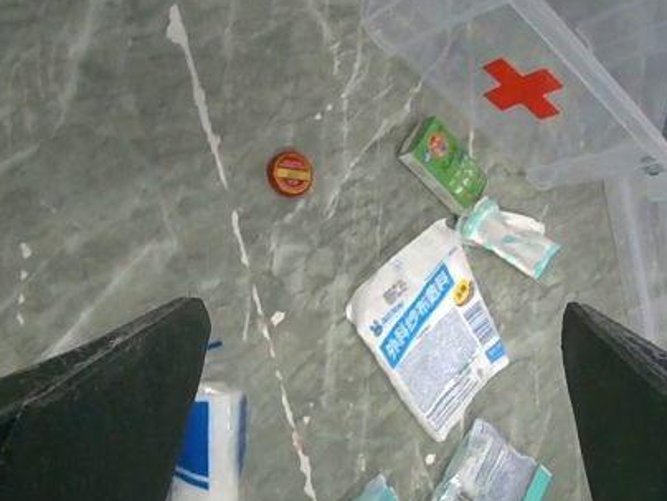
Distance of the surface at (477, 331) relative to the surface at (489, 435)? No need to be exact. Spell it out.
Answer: Seven centimetres
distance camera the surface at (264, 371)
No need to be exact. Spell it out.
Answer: Thirty-six centimetres
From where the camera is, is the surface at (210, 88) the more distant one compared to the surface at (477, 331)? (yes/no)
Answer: No
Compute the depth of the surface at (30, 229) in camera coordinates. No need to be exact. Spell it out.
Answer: Thirty-one centimetres
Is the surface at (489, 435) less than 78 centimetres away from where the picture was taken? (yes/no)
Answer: Yes
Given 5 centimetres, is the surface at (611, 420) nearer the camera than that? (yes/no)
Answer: No
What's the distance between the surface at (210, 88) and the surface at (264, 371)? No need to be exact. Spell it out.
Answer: Sixteen centimetres
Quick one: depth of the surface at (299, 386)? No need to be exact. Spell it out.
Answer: Thirty-seven centimetres
